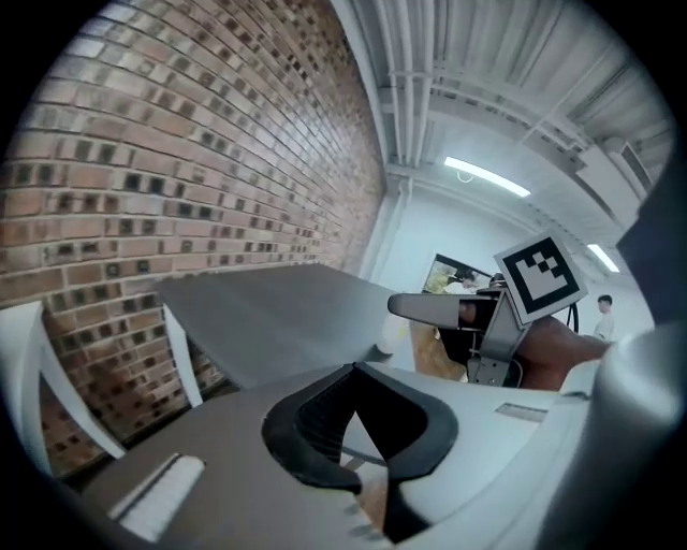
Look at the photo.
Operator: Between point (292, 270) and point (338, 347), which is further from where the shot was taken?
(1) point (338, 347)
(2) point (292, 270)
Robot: (2)
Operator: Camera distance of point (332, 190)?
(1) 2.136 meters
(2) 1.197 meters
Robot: (2)
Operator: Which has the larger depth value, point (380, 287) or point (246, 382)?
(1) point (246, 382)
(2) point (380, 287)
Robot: (2)
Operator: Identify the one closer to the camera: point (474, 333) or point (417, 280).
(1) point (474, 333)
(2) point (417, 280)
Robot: (1)
